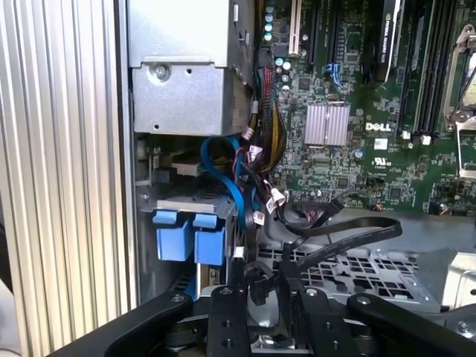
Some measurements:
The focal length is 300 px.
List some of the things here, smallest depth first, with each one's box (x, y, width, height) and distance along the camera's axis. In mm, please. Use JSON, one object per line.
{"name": "black flat cable", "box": [296, 217, 106, 54], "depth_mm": 189}
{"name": "multicolored wire bundle", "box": [249, 67, 38, 107], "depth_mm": 255}
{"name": "black flat cable", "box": [243, 185, 14, 77], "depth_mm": 256}
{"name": "silver heatsink", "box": [305, 104, 45, 42], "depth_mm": 312}
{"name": "green motherboard", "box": [262, 0, 214, 216], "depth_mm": 314}

